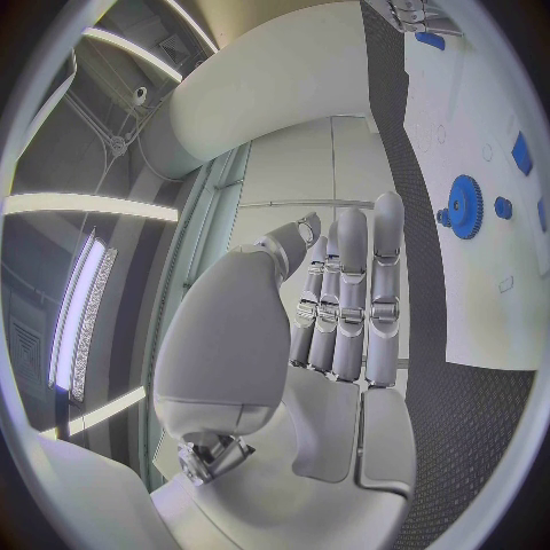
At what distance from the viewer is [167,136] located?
3.563 feet

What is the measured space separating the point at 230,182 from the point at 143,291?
1617mm

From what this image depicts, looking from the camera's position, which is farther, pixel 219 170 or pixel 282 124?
pixel 219 170

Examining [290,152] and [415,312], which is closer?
[415,312]

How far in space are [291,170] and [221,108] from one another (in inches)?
29.10

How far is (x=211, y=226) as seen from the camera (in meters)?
1.841

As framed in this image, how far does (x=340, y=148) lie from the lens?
114.7cm

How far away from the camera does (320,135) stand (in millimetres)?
1248

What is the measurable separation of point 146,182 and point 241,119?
1338 millimetres

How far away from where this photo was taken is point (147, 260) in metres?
1.600

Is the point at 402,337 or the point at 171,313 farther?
the point at 171,313

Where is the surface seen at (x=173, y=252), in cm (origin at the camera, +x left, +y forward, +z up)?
(123.2, 161.6, 23.1)

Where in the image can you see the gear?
[464, 205]

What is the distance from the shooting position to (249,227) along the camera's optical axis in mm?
1366

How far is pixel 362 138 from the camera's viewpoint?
1.081m

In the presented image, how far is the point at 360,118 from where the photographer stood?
1.115 m

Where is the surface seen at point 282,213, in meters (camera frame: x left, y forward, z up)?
(-0.044, 1.264, 0.423)

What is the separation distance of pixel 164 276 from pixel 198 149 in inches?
47.04
